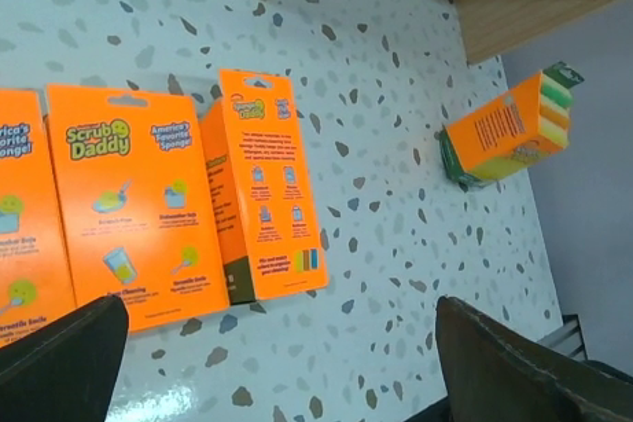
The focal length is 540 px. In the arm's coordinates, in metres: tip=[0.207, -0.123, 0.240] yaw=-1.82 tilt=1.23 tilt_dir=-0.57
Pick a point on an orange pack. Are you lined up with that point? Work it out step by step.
Orange pack: at (258, 173)
Going straight down, the gripper lands at: (32, 335)
Offset right in the image ≈ 0.116 m
Offset up in the image ≈ 0.111 m
Image right, in the arm's axes = (cos(yaw), sin(yaw)) = (cos(-1.82), sin(-1.82)) = (-0.247, -0.969)
Image up, in the arm's axes = (-sin(yaw), cos(yaw)) = (0.969, -0.247)
Move = offset right * image right + offset up * image up = 0.116 * (-0.247, -0.969) + 0.111 * (0.969, -0.247) = (0.079, -0.140) m
New position = tip + move = (0.207, -0.123) + (0.079, -0.140) = (0.286, -0.263) m
Length of the move = sqrt(0.079^2 + (-0.140)^2) = 0.161 m
Lined up (within 0.02 m)? 0.161 >= 0.02, so no
